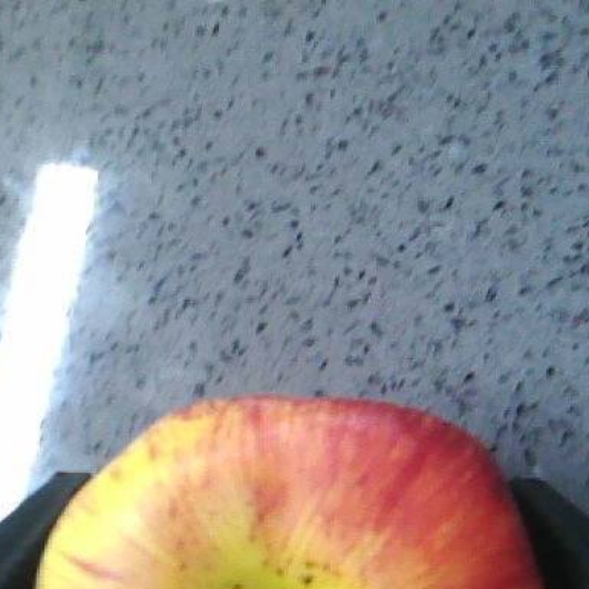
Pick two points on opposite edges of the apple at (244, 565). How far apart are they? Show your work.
Physical size: about 6.2 cm
Opposite edges: (42, 565), (534, 565)
Apparent size = 534 - 42 = 492 px
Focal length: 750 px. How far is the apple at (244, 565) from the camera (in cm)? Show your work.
Distance = focal length * physical size / apparent size = 750 * 6.2 / 492 = 9.5 cm
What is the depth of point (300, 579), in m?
0.092
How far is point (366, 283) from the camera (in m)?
0.158
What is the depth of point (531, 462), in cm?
14.9
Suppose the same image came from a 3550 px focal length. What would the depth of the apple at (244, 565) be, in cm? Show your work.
Distance = focal length * physical size / apparent size = 3550 * 6.2 / 492 = 44.7 cm
